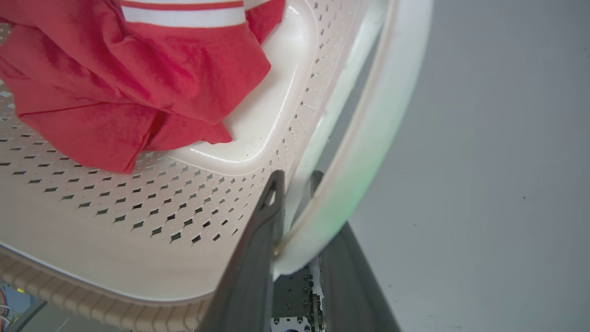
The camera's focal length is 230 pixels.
How much distance separates the camera from point <539, 231>, in cm? Just the number.
37.9
How much distance separates the camera from point <467, 60>, in cm? Just the number.
33.8
How much distance separates the camera from point <439, 316>, in cm? Just the number.
41.3
How much distance separates the camera from point <392, 277>, in cm? Just the number.
41.0
